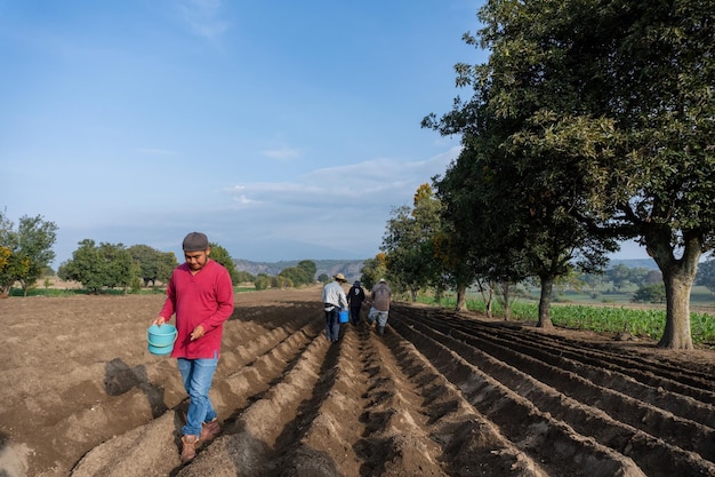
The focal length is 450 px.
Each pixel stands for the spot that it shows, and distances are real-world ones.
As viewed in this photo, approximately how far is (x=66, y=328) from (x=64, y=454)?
1088cm

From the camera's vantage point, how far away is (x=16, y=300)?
33062 mm

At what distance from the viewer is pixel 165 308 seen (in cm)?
478

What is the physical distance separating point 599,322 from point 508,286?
6.51m

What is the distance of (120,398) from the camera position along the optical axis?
5.91 meters

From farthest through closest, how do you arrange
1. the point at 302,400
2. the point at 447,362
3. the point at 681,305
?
the point at 681,305 > the point at 447,362 > the point at 302,400

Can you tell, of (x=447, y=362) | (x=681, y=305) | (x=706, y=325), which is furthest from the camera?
(x=706, y=325)

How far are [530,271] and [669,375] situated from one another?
47.3 feet

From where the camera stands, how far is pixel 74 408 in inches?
218

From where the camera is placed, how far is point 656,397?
22.3ft

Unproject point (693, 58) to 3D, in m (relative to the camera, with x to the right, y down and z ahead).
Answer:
(7.80, -4.16, 10.41)

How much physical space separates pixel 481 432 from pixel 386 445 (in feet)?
3.42

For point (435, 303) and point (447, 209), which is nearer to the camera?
point (447, 209)

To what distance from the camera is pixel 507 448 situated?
4.43m

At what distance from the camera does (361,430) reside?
5535 mm

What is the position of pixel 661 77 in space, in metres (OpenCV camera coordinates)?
(7.30, -3.86, 10.76)

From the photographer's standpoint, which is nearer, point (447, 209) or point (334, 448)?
point (334, 448)

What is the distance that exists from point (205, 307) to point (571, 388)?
21.1 ft

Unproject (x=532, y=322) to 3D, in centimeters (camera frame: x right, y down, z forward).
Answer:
(1011, 481, 2588)

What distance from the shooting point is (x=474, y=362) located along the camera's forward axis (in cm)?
1049

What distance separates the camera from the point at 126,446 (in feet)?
14.1

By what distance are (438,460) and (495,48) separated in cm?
1179
